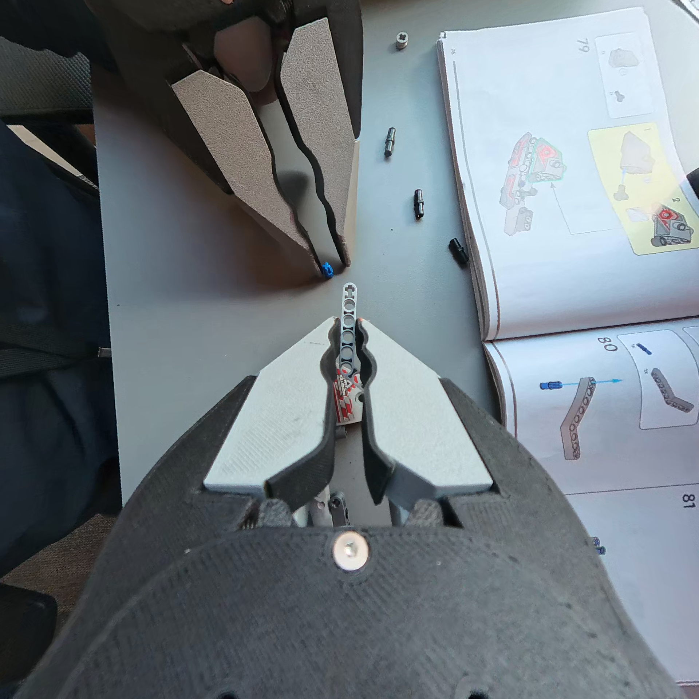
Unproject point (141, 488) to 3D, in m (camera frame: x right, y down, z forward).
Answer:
(-0.045, 0.030, 0.063)

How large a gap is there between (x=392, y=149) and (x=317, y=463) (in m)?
0.197

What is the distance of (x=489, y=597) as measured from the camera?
4.5 centimetres

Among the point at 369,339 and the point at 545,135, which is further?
the point at 545,135

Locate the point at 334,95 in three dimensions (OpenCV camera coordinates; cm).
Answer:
(-0.6, -10.9, 12.6)

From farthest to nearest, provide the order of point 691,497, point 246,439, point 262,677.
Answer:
point 691,497, point 246,439, point 262,677

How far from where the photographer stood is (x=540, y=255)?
162 millimetres

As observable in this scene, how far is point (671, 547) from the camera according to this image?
6.27 inches

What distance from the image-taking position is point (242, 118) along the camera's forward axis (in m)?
0.123

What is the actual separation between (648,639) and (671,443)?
10.6 centimetres

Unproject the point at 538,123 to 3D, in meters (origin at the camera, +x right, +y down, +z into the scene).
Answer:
(0.115, -0.138, 0.178)

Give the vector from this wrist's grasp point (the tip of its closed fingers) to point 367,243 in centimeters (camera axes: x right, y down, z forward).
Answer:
(1.2, -5.3, 3.2)

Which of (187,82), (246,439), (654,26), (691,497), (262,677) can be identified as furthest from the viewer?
(654,26)

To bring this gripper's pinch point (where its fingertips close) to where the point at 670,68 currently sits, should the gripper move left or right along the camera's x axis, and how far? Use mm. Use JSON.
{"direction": "right", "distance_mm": 197}

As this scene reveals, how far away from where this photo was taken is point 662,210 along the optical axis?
16.3 cm

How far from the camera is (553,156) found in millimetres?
175

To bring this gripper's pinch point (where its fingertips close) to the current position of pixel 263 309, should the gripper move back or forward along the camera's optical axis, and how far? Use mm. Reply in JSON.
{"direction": "forward", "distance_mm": 33}

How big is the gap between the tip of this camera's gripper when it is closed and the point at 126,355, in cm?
14.9

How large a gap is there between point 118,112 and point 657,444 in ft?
1.282

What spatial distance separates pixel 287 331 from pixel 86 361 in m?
0.153

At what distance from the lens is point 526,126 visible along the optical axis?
178 millimetres

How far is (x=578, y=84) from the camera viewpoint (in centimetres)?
18.0

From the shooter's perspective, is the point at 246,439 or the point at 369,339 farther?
the point at 369,339

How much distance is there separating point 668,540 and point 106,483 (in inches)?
15.32

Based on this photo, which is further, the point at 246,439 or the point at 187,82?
the point at 187,82

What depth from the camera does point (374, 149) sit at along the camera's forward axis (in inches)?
7.46

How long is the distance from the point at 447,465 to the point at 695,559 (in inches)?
8.07
